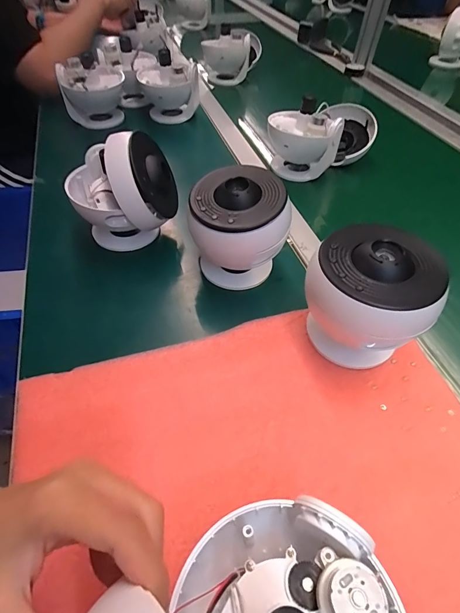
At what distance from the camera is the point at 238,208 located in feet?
1.144

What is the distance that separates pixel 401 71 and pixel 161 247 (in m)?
1.074

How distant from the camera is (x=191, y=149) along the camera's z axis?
0.692 m

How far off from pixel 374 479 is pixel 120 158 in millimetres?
442

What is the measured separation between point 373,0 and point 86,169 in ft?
2.786

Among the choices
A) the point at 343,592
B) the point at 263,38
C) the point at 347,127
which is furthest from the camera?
the point at 263,38

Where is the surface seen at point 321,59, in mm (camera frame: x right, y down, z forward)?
(274, -740, 1011)

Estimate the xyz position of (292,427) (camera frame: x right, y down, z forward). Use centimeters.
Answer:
(5.6, 10.8, 30.0)

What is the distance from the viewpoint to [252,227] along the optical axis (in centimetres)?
33.8

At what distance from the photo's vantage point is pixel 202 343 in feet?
1.175

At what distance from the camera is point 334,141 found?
0.532 metres

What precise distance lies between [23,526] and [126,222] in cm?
33.5

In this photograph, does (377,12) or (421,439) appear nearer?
(421,439)

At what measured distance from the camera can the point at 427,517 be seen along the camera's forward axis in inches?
10.22

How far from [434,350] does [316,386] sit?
0.151m

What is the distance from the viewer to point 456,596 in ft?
0.758

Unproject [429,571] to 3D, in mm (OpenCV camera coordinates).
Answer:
(141, 188, 239)

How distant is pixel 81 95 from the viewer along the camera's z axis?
610 millimetres

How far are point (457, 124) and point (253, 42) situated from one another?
1.679 feet

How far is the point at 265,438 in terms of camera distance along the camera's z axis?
11.57 inches

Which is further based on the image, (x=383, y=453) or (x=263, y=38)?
(x=263, y=38)

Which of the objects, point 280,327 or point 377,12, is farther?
point 377,12

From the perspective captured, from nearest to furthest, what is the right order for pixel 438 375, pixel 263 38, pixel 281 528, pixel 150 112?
pixel 281 528 < pixel 438 375 < pixel 150 112 < pixel 263 38
